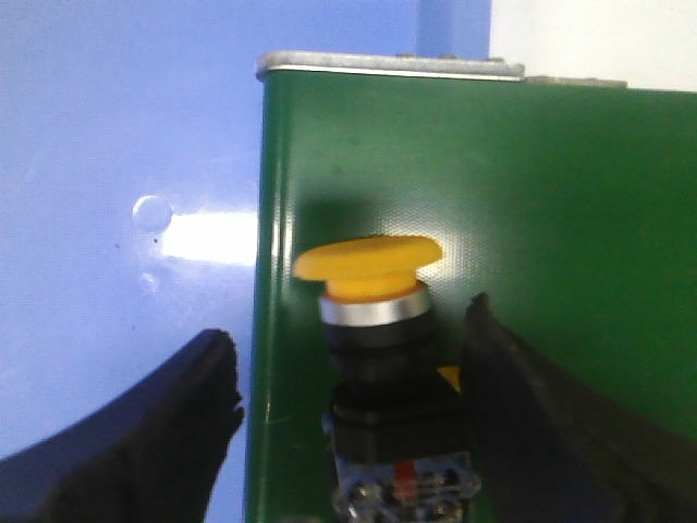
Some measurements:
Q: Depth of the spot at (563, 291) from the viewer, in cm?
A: 16.6 cm
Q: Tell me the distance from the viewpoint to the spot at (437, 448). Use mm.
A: 128 mm
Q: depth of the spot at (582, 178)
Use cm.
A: 16.6 cm
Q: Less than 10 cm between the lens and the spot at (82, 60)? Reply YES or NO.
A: NO
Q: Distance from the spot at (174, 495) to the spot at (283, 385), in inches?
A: 2.9 in
